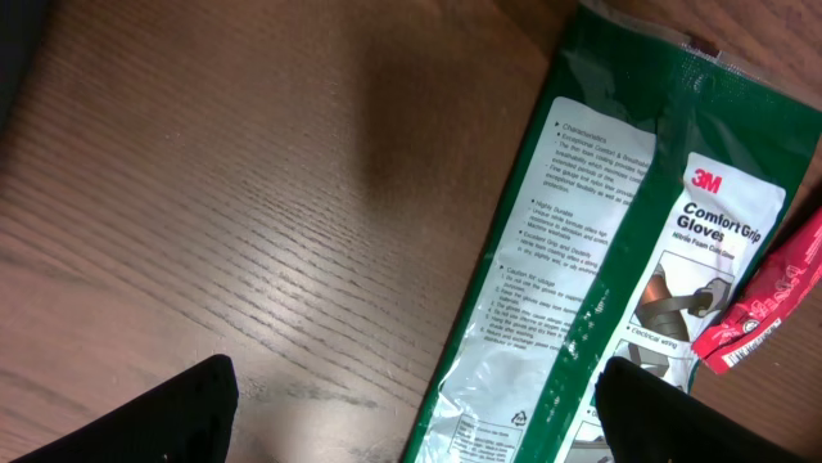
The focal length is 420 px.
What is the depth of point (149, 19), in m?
0.175
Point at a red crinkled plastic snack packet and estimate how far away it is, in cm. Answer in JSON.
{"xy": [786, 278], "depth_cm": 20.1}
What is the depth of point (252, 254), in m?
0.199
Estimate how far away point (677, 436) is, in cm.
6.6
